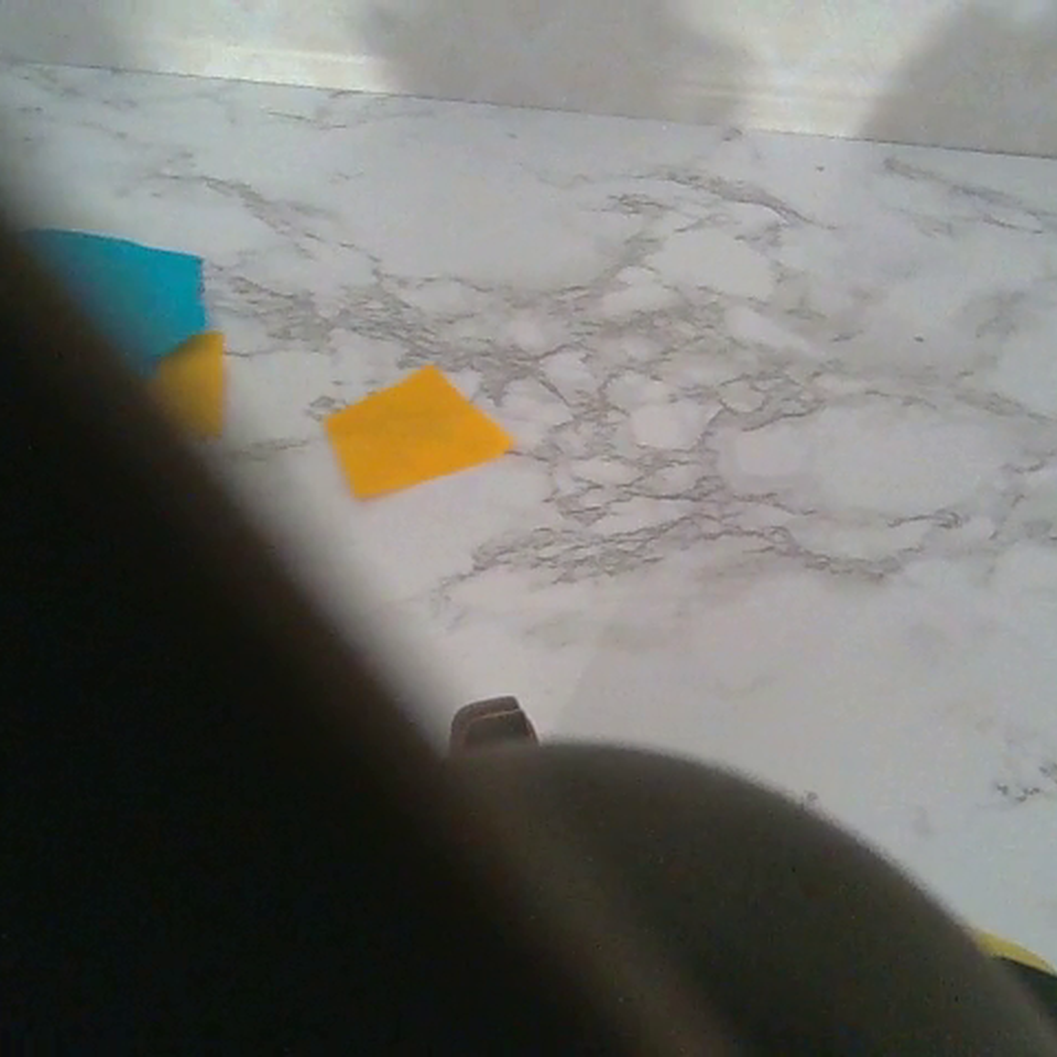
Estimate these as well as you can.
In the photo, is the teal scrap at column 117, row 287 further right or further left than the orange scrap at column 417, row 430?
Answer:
left
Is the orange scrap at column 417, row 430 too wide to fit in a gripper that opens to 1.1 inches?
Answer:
Yes.
